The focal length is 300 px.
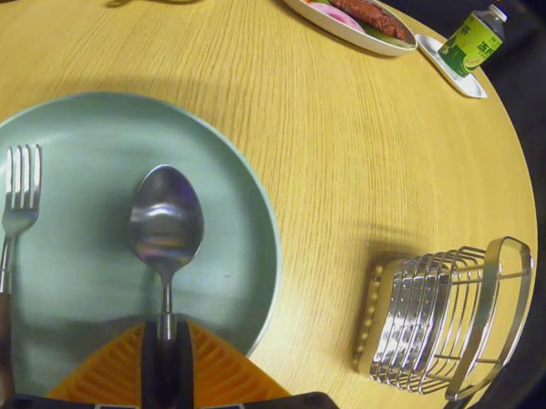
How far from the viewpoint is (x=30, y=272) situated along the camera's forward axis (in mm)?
120

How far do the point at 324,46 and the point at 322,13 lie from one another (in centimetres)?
4.7

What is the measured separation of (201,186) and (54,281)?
0.105m

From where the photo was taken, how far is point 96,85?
0.178 m

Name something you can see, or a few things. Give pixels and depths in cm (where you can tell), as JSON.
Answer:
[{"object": "spoon", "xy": [167, 227], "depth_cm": 14.0}, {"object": "round wooden table", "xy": [219, 90], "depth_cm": 20.7}, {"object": "fork", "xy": [21, 213], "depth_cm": 12.4}, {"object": "wire cutlery holder", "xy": [441, 317]}, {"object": "pale green plate", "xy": [90, 145], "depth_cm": 15.2}]

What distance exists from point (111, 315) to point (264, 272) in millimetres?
86

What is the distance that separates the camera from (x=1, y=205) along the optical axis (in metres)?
0.120

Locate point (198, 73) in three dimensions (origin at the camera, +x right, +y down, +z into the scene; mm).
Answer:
(-50, -118, 208)

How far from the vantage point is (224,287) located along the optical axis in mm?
155

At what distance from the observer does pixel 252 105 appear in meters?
0.211

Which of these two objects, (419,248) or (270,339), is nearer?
(270,339)

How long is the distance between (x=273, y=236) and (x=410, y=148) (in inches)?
7.24

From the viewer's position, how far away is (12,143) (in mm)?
123

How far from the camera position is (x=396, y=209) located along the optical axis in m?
0.224

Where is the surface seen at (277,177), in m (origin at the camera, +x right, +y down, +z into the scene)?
(0.003, -0.020, 0.197)

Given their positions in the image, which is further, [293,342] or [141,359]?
[293,342]

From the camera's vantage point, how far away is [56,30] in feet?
0.613

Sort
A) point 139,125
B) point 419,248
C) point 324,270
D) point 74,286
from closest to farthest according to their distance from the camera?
point 74,286 < point 139,125 < point 324,270 < point 419,248
